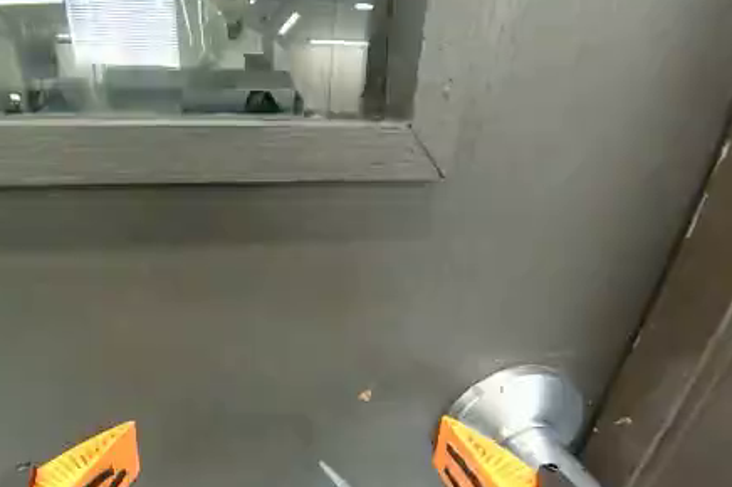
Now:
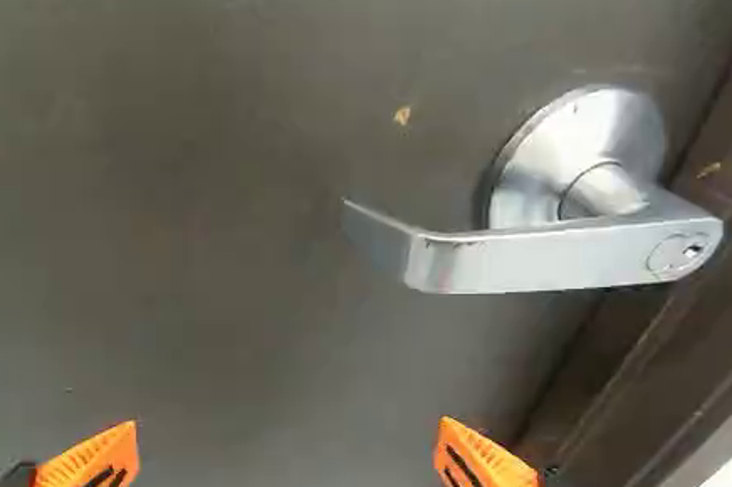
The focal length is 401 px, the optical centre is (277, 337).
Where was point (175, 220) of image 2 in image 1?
[180, 470]
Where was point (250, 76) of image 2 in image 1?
[244, 380]
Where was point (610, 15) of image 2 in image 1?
[523, 327]
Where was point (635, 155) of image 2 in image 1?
[558, 416]
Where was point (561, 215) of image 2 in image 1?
hidden
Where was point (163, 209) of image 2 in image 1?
[171, 463]
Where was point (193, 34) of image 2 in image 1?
[201, 360]
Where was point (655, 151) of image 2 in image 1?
[575, 410]
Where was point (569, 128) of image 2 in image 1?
[500, 401]
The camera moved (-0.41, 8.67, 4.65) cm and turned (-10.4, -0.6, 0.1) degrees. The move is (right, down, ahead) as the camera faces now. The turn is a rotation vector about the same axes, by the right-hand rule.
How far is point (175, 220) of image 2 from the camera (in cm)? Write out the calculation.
Same point in image 1: (180, 470)
Lens distortion: small
Without the rotation = (180, 470) rotated by (10.4, 0.6, -0.1) degrees = (189, 393)
Parallax in y = 393 - 220 = 173 px
Pixels from centre = 393 - 337 = 56 px
Depth = (focal length * move down - pixels from centre * move ahead) / parallax = (401 * 8.67 - 56 * 4.65) / 173 = (3476.67 - 260.4) / 173 = 3216.27 / 173 = 18.6 cm
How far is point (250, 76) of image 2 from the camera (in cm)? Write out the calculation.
Same point in image 1: (244, 380)
Lens distortion: small
Without the rotation = (244, 380) rotated by (10.4, 0.6, -0.1) degrees = (248, 307)
Parallax in y = 307 - 76 = 231 px
Pixels from centre = 307 - 337 = -30 px
Depth = (focal length * move down - pixels from centre * move ahead) / parallax = (401 * 8.67 - (-30) * 4.65) / 231 = (3476.67 - (-139.5)) / 231 = 3616.17 / 231 = 15.7 cm
